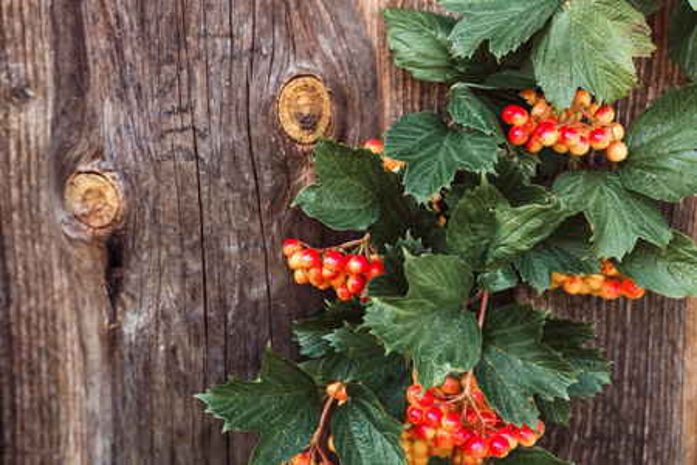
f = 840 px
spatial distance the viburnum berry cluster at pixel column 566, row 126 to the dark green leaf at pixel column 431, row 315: 13 centimetres.
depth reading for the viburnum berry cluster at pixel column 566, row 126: 45 centimetres.
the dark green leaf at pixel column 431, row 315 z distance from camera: 42 centimetres.
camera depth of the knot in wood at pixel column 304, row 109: 48 centimetres.
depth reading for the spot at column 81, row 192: 47 centimetres.
